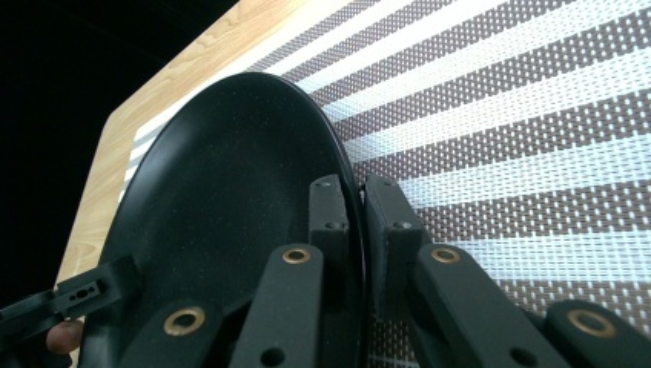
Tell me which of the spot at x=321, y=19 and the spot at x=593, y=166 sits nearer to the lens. The spot at x=593, y=166 is closest.
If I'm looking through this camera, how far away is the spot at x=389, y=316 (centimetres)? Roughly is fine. I'd say 8 cm.
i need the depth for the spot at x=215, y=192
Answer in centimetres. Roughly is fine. 19 cm from the camera.
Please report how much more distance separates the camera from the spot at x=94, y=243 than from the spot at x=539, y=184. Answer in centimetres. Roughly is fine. Approximately 26 cm.
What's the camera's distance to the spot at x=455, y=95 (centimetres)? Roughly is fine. Somewhere near 12 cm.
